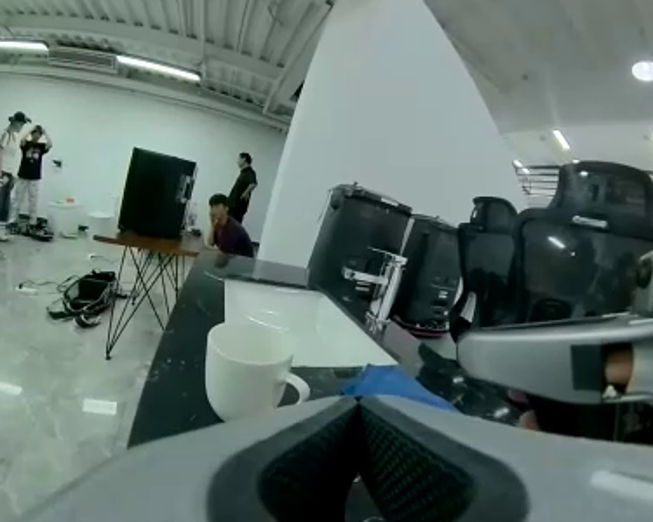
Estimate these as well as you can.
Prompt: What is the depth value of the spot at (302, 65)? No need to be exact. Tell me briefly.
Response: About 2.6 m from the camera.

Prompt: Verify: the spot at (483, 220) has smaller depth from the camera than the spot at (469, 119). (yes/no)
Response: yes

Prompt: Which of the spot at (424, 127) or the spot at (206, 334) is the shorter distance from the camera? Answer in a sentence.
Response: The spot at (206, 334) is in front.

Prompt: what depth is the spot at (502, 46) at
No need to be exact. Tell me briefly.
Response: Estimated at 2.5 m.

